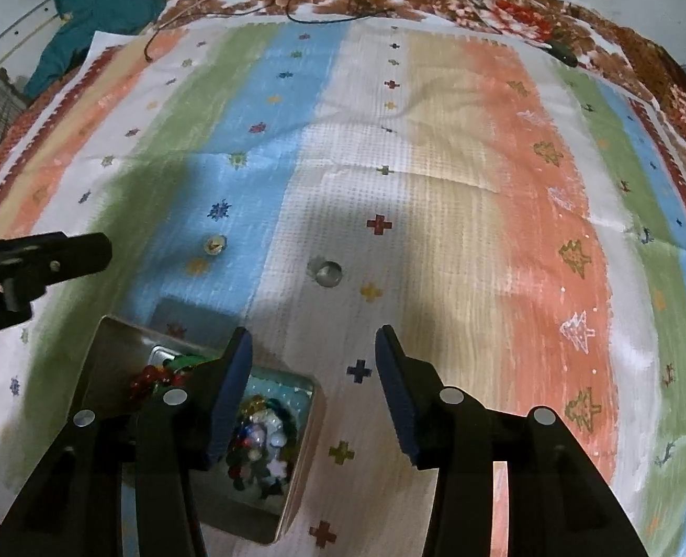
sensor-to-spot at column 72, row 399 distance: 13.3 cm
spatial distance the spot at column 546, row 381 to the spot at column 65, row 98: 90.7 cm
the spot at column 244, row 232 depth from viewpoint: 26.1 cm
the spot at column 546, row 381 camera distance: 20.4 cm
the spot at column 459, row 108 depth estimate: 32.5 cm
range to the spot at column 361, row 65: 37.1 cm
estimated depth of the spot at column 65, row 98: 41.3 cm
the spot at column 459, row 108 to the spot at column 269, row 336 dist: 32.4 cm
